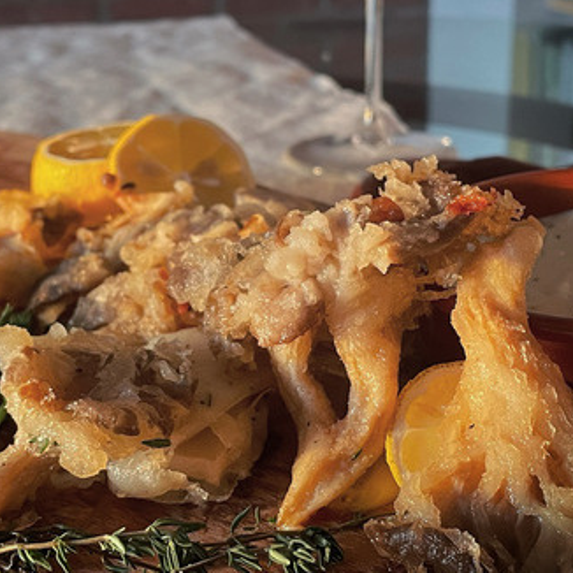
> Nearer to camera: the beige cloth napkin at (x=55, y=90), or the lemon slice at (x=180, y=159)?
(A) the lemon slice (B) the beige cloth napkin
A
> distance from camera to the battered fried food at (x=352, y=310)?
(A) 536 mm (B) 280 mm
A
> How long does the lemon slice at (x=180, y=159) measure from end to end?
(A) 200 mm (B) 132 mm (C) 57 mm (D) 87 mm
C
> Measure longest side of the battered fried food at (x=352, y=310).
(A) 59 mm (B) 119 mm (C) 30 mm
B
